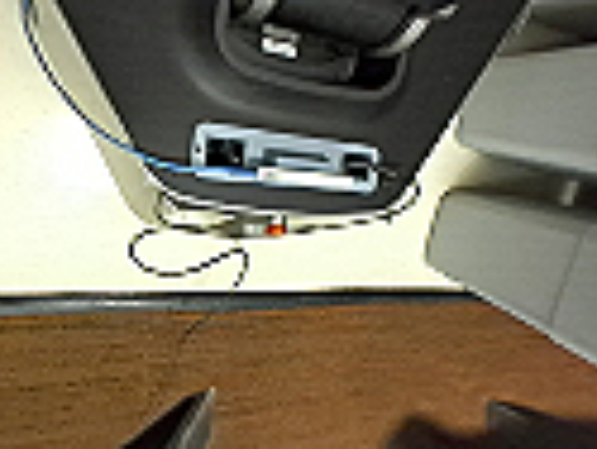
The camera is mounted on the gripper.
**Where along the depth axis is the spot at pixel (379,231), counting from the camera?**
~1.016 metres

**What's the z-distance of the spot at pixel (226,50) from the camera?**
~0.383 metres

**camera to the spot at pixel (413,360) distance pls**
~1.148 metres

